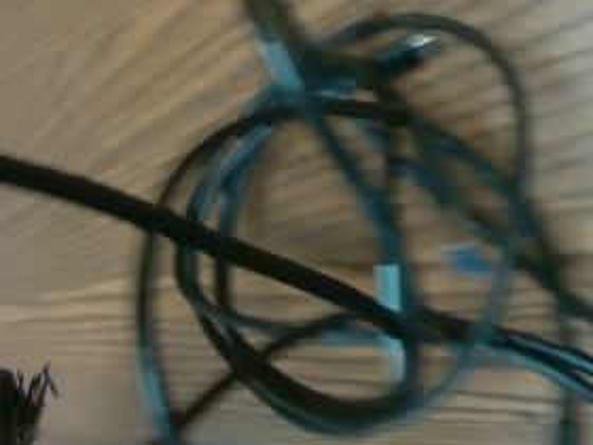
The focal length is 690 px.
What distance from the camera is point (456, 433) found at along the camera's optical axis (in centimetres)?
22.5

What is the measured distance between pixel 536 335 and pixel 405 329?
0.043 m

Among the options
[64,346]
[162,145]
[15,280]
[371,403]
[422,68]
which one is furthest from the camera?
[15,280]

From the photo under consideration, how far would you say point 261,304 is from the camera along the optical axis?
276 millimetres

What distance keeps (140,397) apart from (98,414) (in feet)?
0.123

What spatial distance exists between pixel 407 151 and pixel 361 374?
0.267 ft

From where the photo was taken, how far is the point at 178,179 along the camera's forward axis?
0.303 metres

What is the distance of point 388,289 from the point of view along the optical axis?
23.2cm

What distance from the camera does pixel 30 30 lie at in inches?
14.67

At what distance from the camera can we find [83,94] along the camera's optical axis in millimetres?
345

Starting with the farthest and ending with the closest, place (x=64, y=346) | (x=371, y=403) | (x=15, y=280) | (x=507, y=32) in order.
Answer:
(x=15, y=280) → (x=64, y=346) → (x=371, y=403) → (x=507, y=32)

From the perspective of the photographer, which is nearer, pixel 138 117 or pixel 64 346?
pixel 138 117

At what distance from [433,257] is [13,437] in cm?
15.6

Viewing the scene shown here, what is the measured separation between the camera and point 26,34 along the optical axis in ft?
1.229

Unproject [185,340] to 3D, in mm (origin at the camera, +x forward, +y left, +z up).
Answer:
(309, 47, -50)

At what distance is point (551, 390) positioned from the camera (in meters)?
0.202

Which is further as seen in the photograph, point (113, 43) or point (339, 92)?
point (113, 43)

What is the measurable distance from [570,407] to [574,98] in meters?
0.089

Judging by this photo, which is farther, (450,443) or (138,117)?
(138,117)

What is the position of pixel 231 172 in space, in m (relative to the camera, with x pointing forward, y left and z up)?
(0.272, 0.025, 0.020)

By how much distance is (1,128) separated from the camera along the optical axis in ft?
1.315

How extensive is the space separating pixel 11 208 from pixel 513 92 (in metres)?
0.301

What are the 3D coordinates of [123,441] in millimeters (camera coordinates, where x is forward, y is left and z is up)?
(347, 82, -104)
